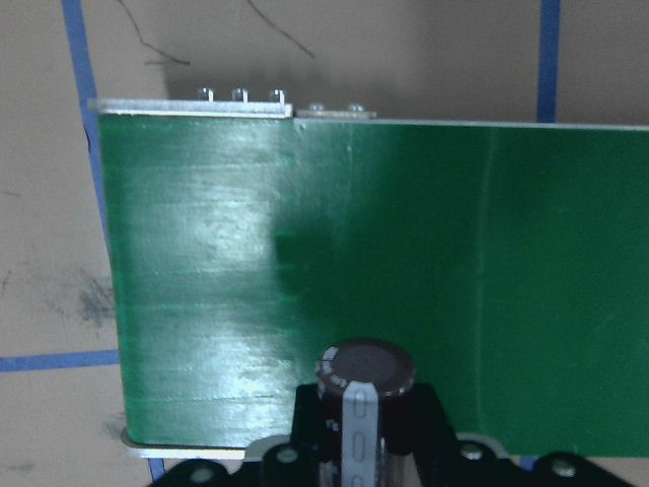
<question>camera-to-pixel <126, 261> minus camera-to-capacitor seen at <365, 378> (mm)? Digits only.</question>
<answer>64</answer>
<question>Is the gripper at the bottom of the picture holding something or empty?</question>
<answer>The gripper is holding something.</answer>
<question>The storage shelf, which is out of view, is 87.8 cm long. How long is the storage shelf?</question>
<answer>The storage shelf is 87.8 cm long.</answer>
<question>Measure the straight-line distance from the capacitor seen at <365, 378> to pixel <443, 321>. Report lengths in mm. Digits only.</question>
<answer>81</answer>
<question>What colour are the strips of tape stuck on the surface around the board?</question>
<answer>The strips of tape are blue.</answer>
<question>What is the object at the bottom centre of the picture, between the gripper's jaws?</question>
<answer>It is a cylindrical component that looks like a capacitor.</answer>
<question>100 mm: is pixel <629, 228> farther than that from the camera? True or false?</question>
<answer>true</answer>
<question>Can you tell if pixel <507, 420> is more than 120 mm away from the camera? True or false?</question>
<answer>true</answer>
